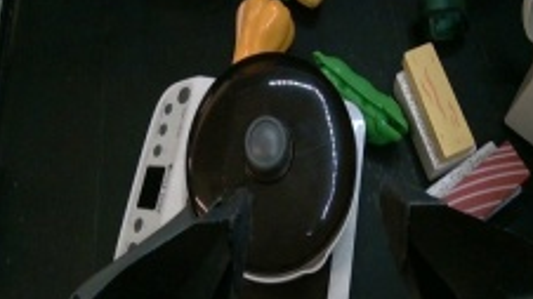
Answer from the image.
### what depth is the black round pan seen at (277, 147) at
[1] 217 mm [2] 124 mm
[1]

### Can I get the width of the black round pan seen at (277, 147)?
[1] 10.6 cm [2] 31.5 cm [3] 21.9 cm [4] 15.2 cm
[1]

